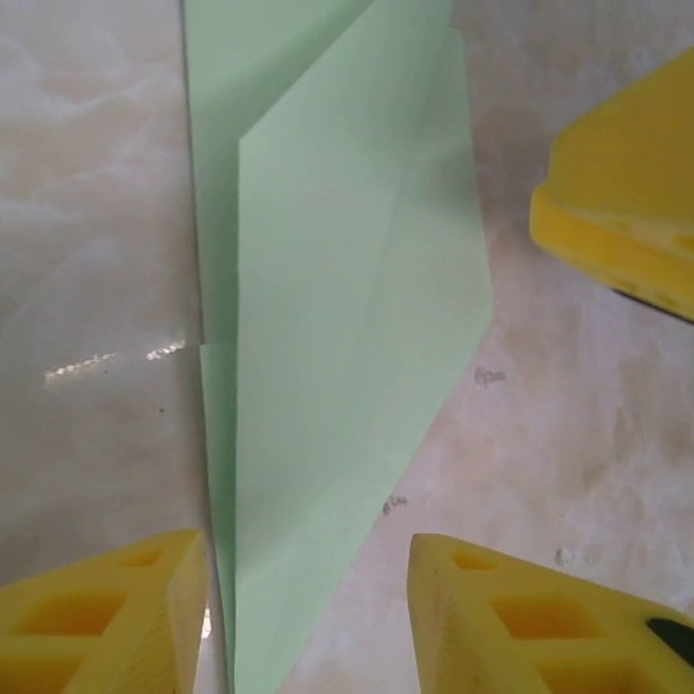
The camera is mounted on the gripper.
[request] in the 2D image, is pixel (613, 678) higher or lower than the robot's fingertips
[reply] lower
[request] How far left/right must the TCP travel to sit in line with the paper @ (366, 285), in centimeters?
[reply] right 1.6 cm
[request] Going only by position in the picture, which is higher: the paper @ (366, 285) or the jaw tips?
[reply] the paper @ (366, 285)
